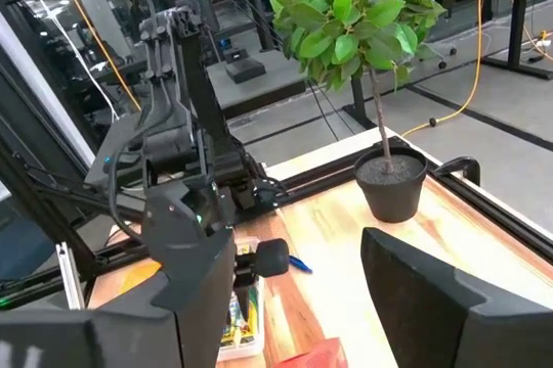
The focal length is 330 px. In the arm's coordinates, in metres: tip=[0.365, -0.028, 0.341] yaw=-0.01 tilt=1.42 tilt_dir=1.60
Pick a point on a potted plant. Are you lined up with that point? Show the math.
Potted plant: at (351, 37)
Spot straight below the gripper: below the picture
Error right in the picture ≈ 0.086 m
Error up in the picture ≈ 0.324 m
Picture right, in the arm's axes = (cos(yaw), sin(yaw)) = (cos(-0.01), sin(-0.01)) = (1.000, -0.010)
Picture up, in the arm's axes = (-sin(yaw), cos(yaw)) = (0.010, 1.000)
Move = error right · picture right + error up · picture up = 0.086 · (1.000, -0.010) + 0.324 · (0.010, 1.000) = (0.089, 0.323) m
Goal = tip + move = (0.365, -0.028) + (0.089, 0.323) = (0.454, 0.295) m
Distance to move = √(0.089² + 0.323²) = 0.335 m
Lined up (within 0.02 m)? 0.335 ≥ 0.02, so no
